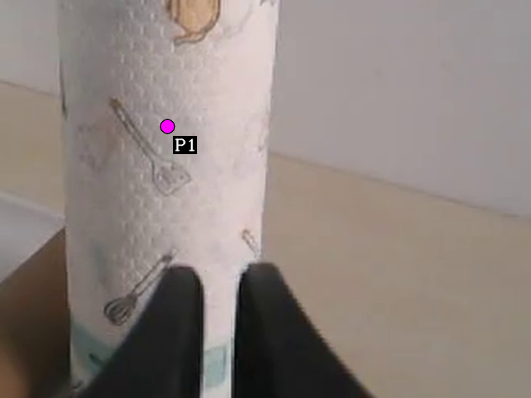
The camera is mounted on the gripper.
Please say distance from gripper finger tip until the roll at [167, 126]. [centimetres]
About 16.3 centimetres.
